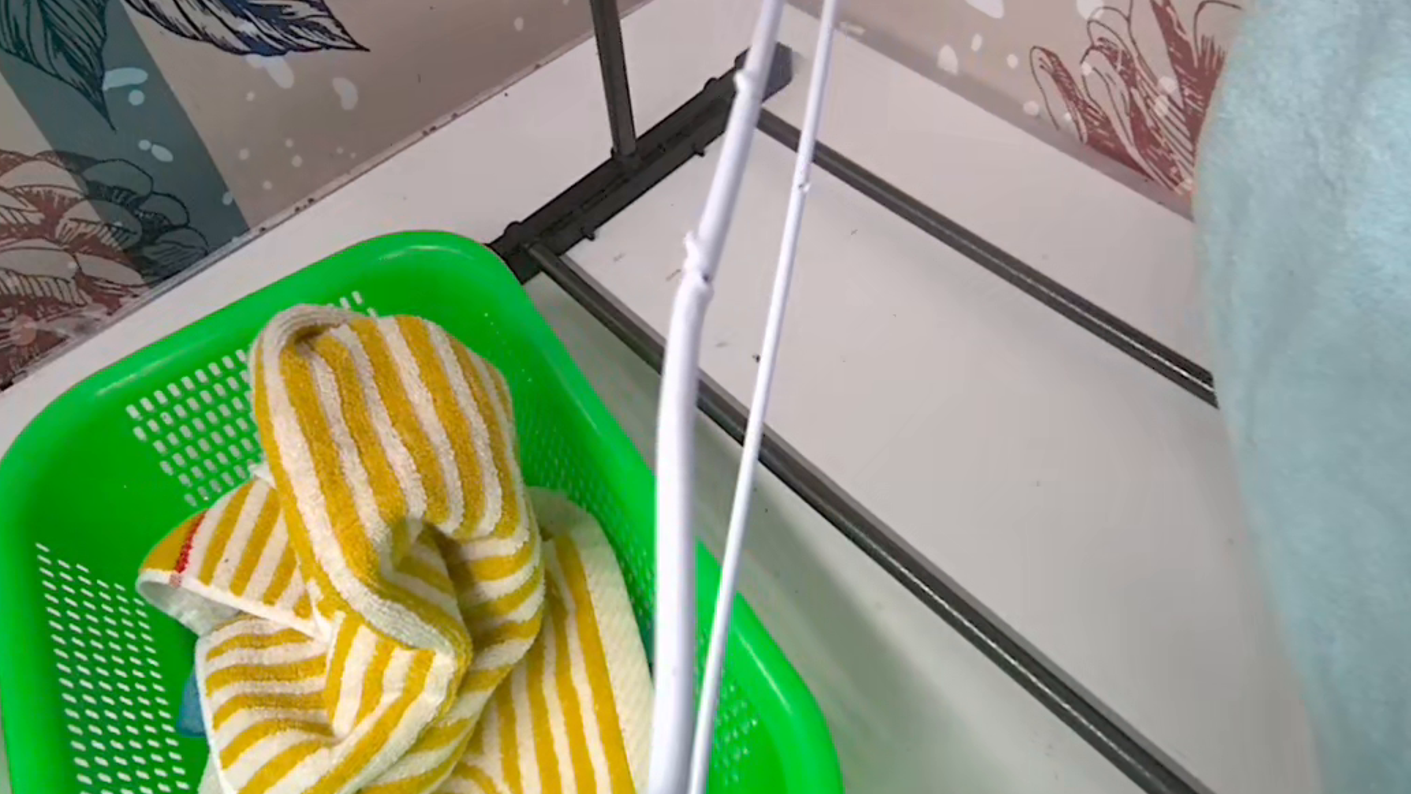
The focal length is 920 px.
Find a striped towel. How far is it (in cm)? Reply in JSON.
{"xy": [403, 606], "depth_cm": 30.9}
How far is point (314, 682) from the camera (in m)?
0.38
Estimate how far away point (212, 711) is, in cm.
36.1
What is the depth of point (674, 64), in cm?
71.4
